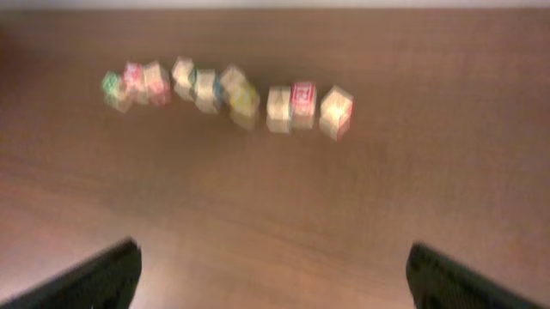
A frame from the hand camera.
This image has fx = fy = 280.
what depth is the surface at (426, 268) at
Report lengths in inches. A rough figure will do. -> 3 inches
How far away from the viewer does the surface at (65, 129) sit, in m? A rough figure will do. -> 0.51 meters
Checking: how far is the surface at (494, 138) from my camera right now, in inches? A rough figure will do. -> 13 inches
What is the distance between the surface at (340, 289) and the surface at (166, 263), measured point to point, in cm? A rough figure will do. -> 24 centimeters
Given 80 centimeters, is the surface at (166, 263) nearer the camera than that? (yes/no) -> Yes
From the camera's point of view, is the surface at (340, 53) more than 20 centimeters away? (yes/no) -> Yes
